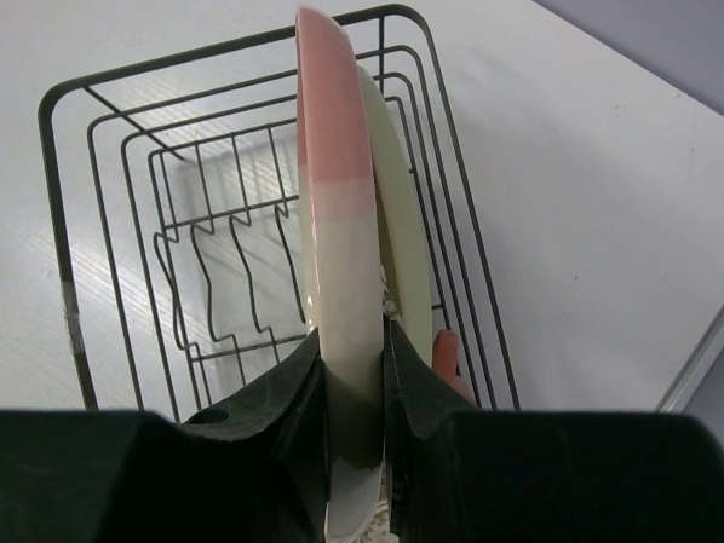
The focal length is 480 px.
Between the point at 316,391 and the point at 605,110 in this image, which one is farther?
the point at 605,110

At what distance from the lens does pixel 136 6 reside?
413 mm

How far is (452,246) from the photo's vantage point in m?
0.388

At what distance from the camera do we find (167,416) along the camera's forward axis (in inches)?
15.99

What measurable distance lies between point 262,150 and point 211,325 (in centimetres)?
15.3

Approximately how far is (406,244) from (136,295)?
0.304 m

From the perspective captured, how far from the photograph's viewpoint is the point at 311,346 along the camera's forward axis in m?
0.116

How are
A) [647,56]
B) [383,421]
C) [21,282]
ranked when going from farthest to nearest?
[21,282] > [647,56] > [383,421]

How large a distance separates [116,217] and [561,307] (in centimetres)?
38.1

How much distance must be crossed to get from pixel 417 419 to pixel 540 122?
370 millimetres

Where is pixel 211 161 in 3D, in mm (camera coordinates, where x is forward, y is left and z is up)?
(406, 128, 93)

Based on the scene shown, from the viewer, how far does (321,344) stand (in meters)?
0.110

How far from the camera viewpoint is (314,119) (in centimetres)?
11.4

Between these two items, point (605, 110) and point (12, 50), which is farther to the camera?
point (12, 50)

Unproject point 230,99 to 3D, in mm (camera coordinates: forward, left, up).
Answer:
(406, 112, 146)

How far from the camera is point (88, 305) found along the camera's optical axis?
0.414m

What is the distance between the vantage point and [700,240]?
0.374 m

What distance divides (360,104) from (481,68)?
31.4cm

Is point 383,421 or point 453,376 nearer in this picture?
point 383,421

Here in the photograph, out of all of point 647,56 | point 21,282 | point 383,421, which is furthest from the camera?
point 21,282

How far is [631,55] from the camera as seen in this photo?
0.377 meters

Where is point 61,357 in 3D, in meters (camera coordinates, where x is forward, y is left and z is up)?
(0.415, 0.259, -0.074)

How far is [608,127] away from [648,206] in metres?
0.072
